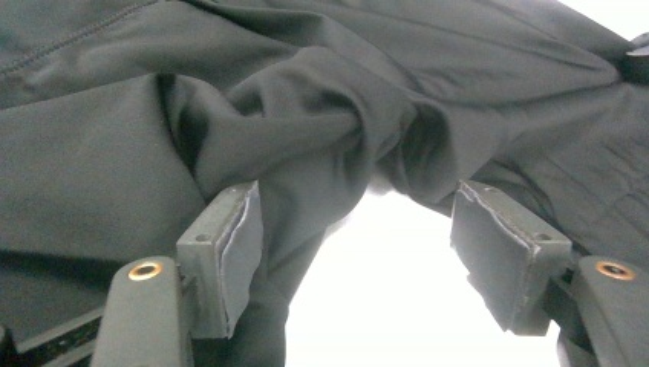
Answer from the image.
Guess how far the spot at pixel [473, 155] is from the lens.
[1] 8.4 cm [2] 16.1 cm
2
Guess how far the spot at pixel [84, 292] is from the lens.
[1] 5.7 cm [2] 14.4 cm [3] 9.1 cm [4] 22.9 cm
3
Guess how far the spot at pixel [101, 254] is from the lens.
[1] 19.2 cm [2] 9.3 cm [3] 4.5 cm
2
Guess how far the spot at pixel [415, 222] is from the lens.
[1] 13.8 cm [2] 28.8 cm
1
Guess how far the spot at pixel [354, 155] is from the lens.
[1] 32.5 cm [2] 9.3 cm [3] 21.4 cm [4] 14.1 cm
4
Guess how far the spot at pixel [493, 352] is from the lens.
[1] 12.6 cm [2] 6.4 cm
1
